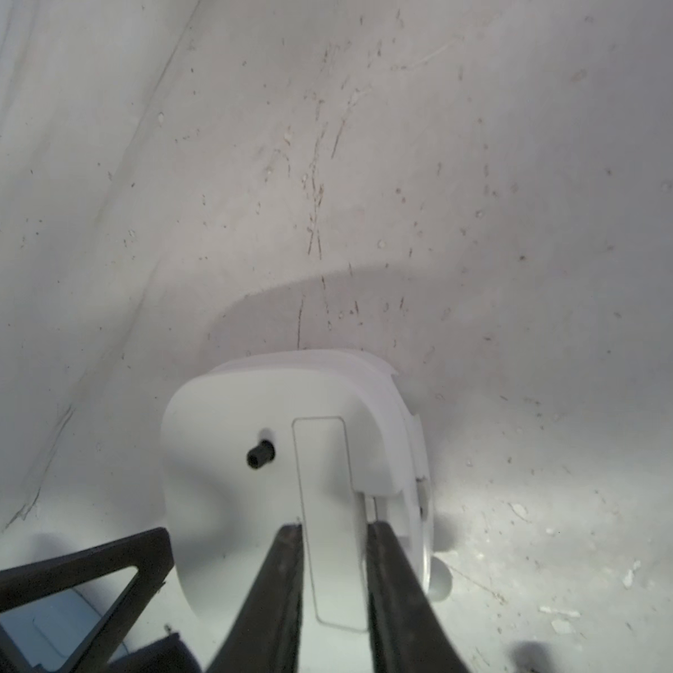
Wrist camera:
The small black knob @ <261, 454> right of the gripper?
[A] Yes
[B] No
[B] No

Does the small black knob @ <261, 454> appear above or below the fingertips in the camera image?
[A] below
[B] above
[B] above

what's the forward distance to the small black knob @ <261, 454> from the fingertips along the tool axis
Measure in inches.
1 inch

